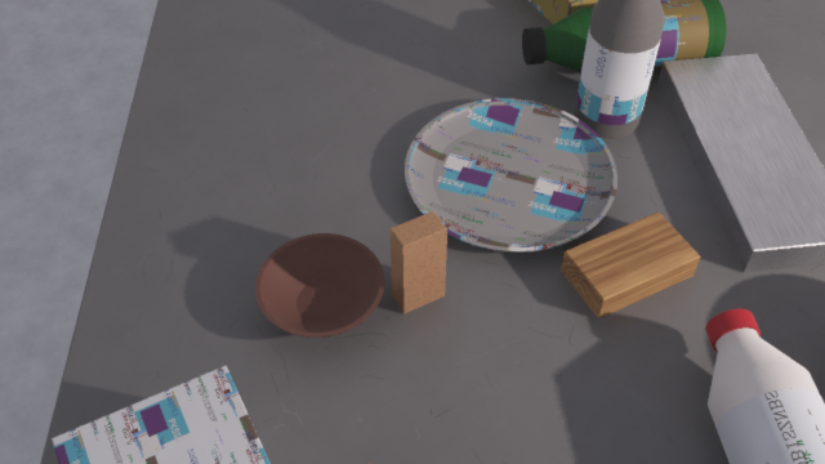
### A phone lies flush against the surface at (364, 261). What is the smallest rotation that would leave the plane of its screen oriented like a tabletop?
51°

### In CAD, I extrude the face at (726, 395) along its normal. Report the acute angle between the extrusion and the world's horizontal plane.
28°

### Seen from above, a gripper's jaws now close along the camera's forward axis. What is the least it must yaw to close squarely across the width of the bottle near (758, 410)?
83°

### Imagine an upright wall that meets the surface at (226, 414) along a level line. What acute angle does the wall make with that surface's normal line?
0°

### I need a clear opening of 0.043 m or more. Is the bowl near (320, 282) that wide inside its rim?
yes

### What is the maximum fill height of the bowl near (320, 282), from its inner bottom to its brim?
0.021 m

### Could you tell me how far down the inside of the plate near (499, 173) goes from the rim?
0.010 m

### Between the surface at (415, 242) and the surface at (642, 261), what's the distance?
0.162 m

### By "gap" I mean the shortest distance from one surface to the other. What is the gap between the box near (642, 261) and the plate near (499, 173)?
0.012 m

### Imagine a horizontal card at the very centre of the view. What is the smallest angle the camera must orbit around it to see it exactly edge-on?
50°

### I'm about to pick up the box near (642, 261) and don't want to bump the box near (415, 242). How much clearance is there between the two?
0.085 m

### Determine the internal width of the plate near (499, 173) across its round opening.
0.154 m

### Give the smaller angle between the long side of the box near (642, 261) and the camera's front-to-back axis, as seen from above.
63°

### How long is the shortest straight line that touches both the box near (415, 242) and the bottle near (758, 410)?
0.169 m

